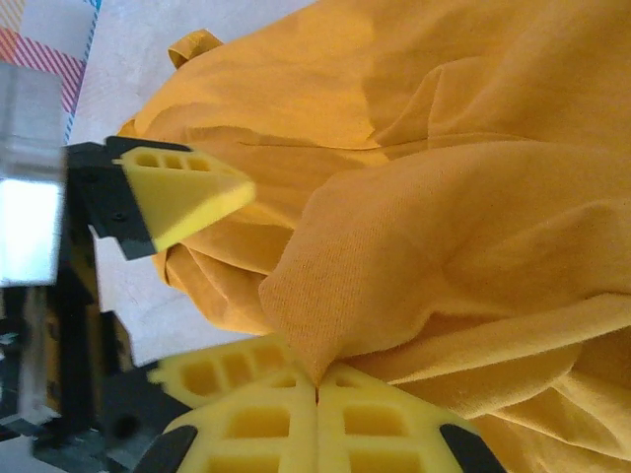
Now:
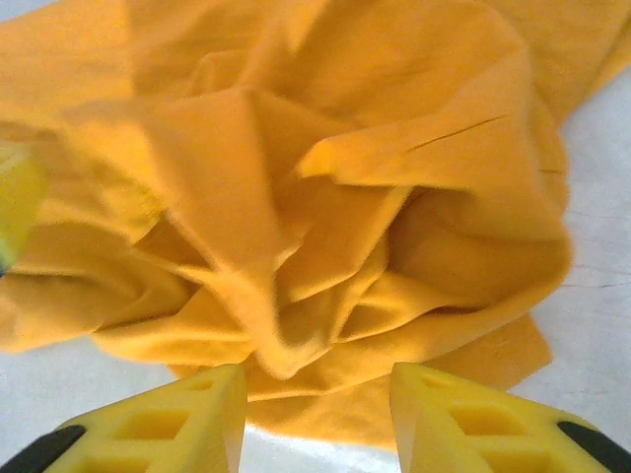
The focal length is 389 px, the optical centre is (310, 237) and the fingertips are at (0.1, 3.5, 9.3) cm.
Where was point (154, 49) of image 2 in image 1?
[382, 58]
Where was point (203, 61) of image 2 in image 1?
[431, 74]
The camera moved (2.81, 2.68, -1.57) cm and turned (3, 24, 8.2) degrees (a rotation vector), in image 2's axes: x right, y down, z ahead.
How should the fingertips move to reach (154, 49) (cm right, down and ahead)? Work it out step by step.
Same point in image 1: (382, 58)
Lens distortion: small
Without the rotation = (382, 58) rotated by (-3, -24, -8.2) degrees = (192, 82)
Disparity in x = 192 - 154 = 38 px
Pixels from centre = 192 - 310 = -118 px
Depth = (focal length * move right - pixels from centre * move ahead) / disparity = (389 * 2.81 - (-118) * (-1.57)) / 38 = (1093.09 - 185.26) / 38 = 907.83 / 38 = 23.9 cm
Right of the camera ~ -9.7 cm
Down from the camera ~ -11.7 cm
From the fingertips = (right, down, depth) - fingertips = (-9.7, -11.7, 23.9) - (0.1, 3.5, 9.3) = (-9.8, -15.2, 14.6) cm
Between the fingers? no
